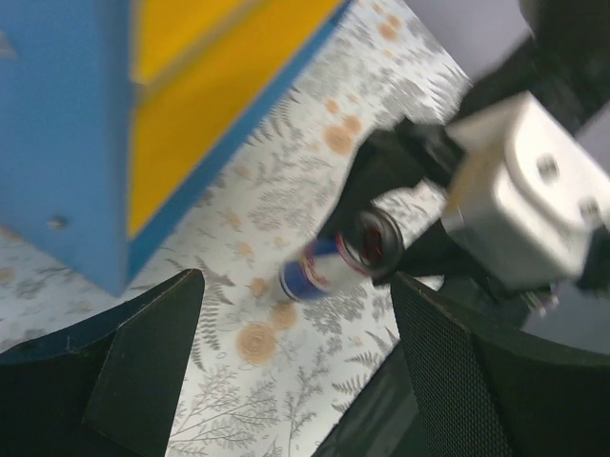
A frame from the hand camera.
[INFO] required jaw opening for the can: 0.042 meters
